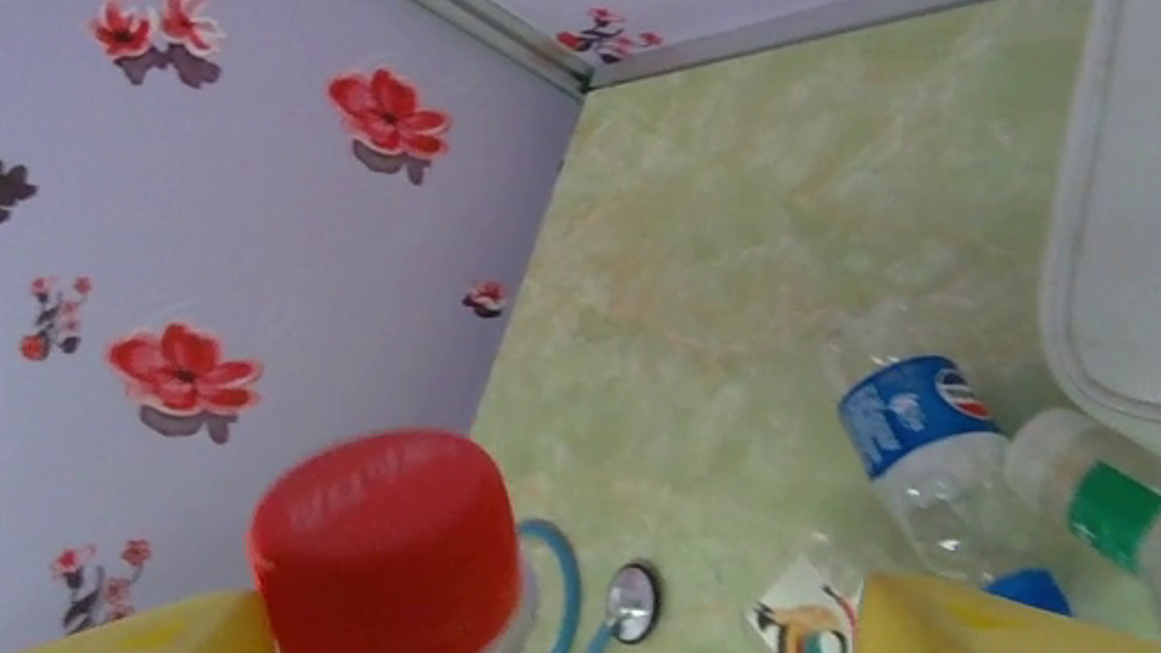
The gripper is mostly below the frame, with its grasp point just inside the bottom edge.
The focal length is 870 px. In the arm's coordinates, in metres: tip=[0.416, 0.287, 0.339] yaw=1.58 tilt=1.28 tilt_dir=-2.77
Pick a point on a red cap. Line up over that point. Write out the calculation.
Red cap: at (385, 528)
Spot straight below the gripper: (564, 624)
Gap right in the picture ~ -0.004 m
Gap up in the picture ~ 0.006 m
Picture right, in the arm's axes = (cos(yaw), sin(yaw)) = (cos(1.58), sin(1.58)) = (-0.009, 1.000)
Picture up, in the arm's axes = (-sin(yaw), cos(yaw)) = (-1.000, -0.009)
Move = gap right * picture right + gap up * picture up = -0.004 * (-0.009, 1.000) + 0.006 * (-1.000, -0.009) = (-0.006, -0.004) m
Goal = tip + move = (0.416, 0.287) + (-0.006, -0.004) = (0.410, 0.283) m
Distance to move = sqrt((-0.006)**2 + (-0.004)**2) = 0.007 m
Lined up to begin with (within 0.02 m)? 0.007 < 0.02, so yes
